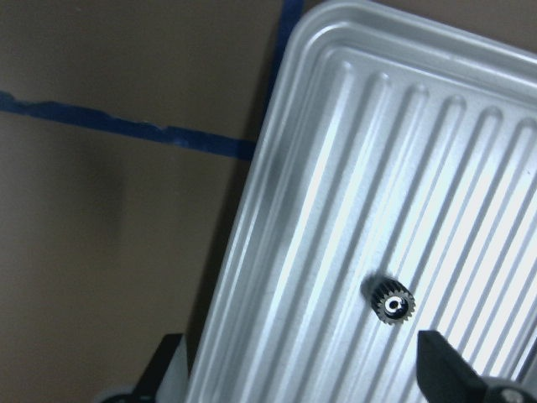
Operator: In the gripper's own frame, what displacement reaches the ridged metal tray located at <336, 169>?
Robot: right by 0.022 meters, then up by 0.070 meters, then forward by 0.049 meters
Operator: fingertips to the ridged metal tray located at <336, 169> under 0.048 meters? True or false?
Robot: false
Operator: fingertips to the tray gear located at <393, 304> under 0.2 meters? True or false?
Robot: true
